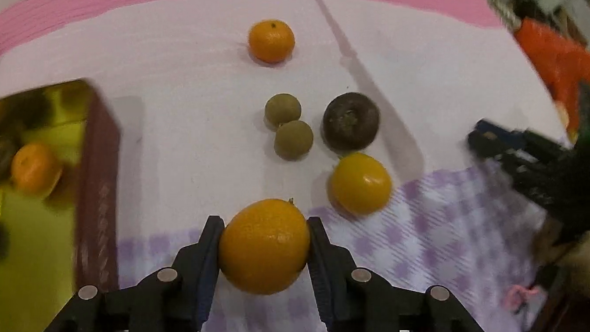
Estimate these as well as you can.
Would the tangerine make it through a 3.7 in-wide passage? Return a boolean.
true
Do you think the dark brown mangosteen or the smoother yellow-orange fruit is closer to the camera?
the smoother yellow-orange fruit
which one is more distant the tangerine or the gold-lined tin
the tangerine
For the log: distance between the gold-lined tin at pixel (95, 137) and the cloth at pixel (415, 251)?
roughly 8.8 in
